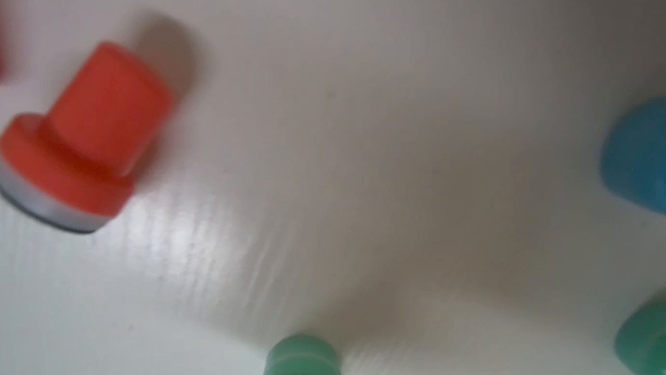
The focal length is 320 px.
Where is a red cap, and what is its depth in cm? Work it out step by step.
Location: (65, 156)
Edges: (29, 213), (144, 64)
Size in pixels = √((144 − 29)² + (213 − 64)²) = 188 px
Actual size ≈ 4.0 cm
Depth = focal length × actual size ÷ size in pixels = 320 × 4.0 ÷ 188 = 6.8 cm
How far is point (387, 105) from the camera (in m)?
0.083
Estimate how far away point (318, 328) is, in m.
0.107
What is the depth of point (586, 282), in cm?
10.4
